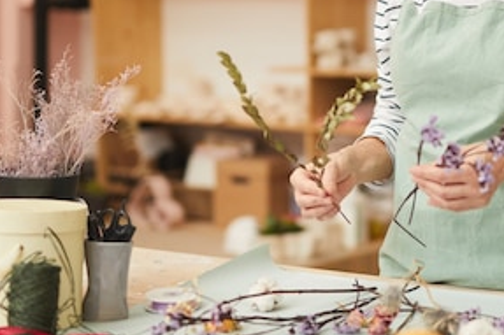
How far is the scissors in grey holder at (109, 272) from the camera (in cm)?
184.6
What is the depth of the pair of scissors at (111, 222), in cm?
189.7
